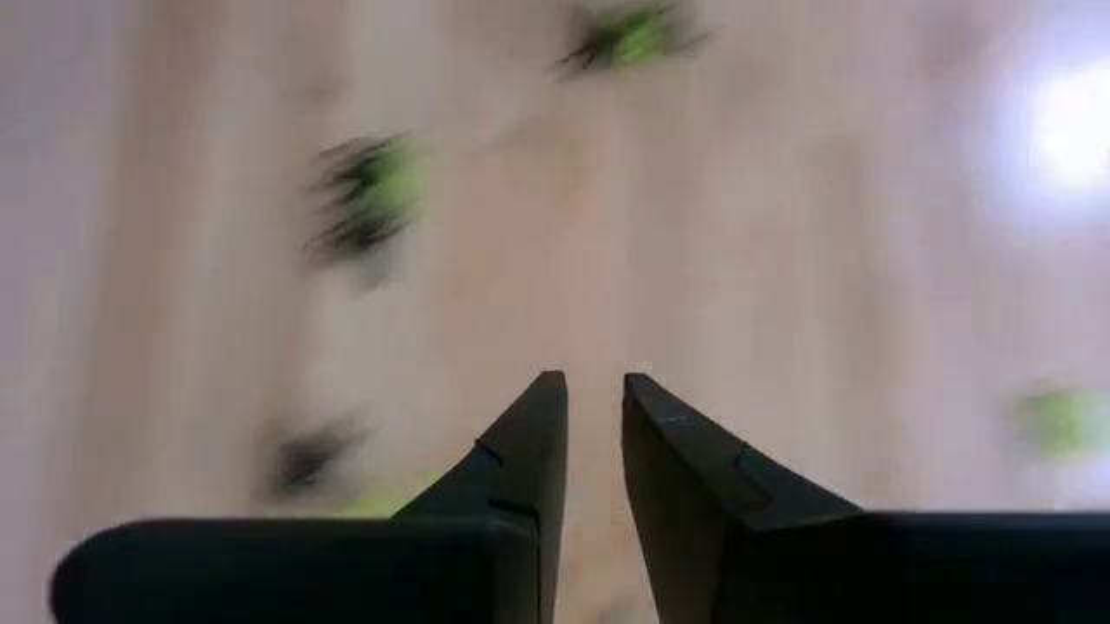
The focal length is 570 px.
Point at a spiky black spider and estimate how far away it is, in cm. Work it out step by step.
Position in the image: (368, 184)
Opposite edges: (328, 200), (414, 196)
Size in pixels = √((414 - 328)² + (200 - 196)²) = 86 px
Real size ≈ 2.9 cm
Distance from the camera = focal length · real size / size in pixels = 570 · 2.9 / 86 = 19.2 cm
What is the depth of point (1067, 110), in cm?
22.7
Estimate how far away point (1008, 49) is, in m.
0.232
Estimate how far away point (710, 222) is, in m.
0.201
